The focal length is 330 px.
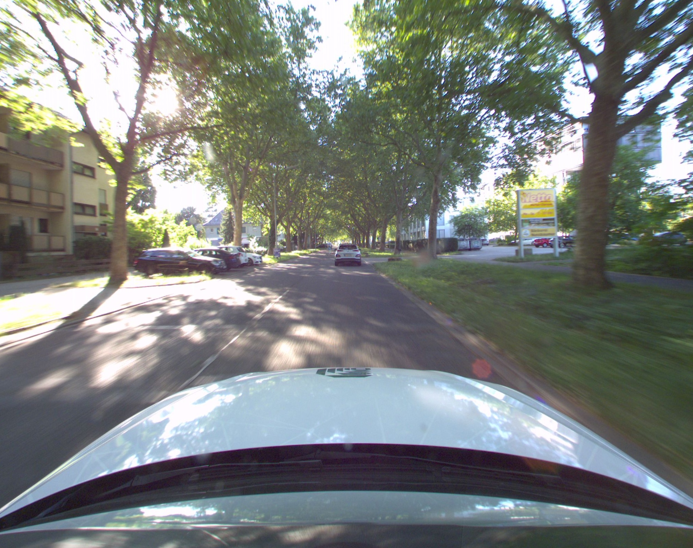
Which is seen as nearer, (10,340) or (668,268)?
(10,340)

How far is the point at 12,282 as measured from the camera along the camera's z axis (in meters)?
14.2

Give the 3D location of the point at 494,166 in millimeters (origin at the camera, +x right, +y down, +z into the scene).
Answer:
(10579, -7662, 23488)

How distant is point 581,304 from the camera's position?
705 cm

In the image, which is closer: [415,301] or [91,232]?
[415,301]

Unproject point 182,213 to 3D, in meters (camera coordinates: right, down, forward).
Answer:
(-36.51, -13.41, 72.34)

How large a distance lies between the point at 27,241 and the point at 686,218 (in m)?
27.6

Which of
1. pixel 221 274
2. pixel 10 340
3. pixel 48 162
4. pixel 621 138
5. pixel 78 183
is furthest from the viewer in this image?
pixel 78 183

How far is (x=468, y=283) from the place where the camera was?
10.4 metres

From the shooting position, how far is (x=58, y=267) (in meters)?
18.3

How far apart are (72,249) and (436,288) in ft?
72.6

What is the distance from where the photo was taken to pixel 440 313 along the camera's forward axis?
7268mm

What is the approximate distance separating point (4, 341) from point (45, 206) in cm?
2146

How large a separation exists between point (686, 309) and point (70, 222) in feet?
95.0

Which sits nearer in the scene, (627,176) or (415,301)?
(415,301)

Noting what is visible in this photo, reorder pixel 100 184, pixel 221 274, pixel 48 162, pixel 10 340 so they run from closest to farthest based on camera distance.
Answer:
1. pixel 10 340
2. pixel 221 274
3. pixel 48 162
4. pixel 100 184

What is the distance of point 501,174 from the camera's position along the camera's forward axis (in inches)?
935

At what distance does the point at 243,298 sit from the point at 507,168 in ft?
70.0

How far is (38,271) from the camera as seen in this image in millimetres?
16863

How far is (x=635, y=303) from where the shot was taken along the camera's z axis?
682cm

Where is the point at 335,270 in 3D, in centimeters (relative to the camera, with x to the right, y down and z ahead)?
(-68, -26, 1929)

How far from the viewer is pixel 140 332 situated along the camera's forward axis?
600 centimetres

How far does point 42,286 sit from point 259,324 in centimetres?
1228
